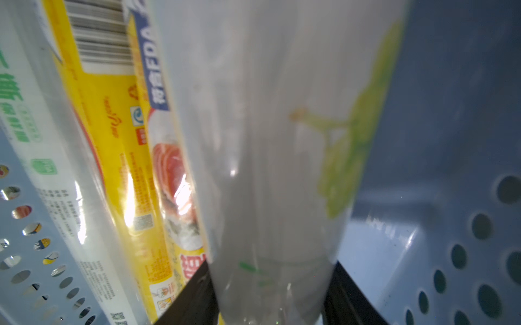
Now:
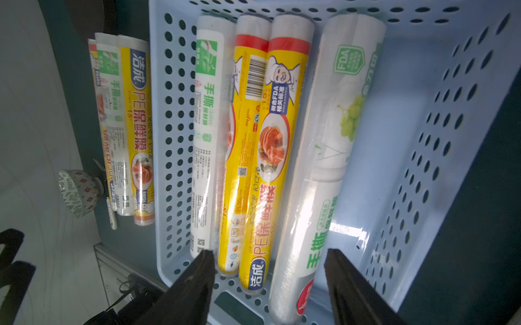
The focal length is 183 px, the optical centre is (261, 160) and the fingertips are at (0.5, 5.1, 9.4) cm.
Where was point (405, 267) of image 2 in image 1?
out of view
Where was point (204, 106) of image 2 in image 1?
[1, 100]
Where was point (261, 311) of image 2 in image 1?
out of view
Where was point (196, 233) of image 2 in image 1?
[104, 307]
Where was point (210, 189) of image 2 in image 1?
[97, 249]
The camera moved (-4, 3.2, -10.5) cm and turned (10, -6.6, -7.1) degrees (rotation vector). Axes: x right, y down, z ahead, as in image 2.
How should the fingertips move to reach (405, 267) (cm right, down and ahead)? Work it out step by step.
In image 1: out of view, so can't triangulate
Depth by eye ≈ 12.1 cm
Right of the camera ≈ 9.5 cm
Down from the camera ≈ 6.7 cm
Offset = (right, down, depth) - fingertips = (9.5, 6.7, 12.1) - (0.5, 5.1, 9.4) = (9.0, 1.6, 2.7) cm
Is that point where the fingertips would close? no
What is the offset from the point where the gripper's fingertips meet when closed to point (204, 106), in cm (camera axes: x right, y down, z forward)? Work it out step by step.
In image 1: (1, 100)
Lens distortion: small
Corrected for the turn = (1, 100) rotated by (-10, 6.6, 7.1) degrees = (71, 115)
Shift in x = 71 - 204 = -133 px
Pixels from centre = 71 - 261 = -190 px
Depth = (focal length * move right - pixels from centre * move ahead) / shift = (183 * (-4) - (-190) * (-10.5)) / (-133) = (-732 - 1995) / (-133) = -2727 / (-133) = 20.5 cm
Right of the camera ≈ -6.5 cm
Down from the camera ≈ -5.6 cm
Offset = (right, down, depth) - fingertips = (-6.5, -5.6, 20.5) - (0.5, 5.1, 9.4) = (-7.0, -10.7, 11.1) cm
Is that point where the fingertips would close? no
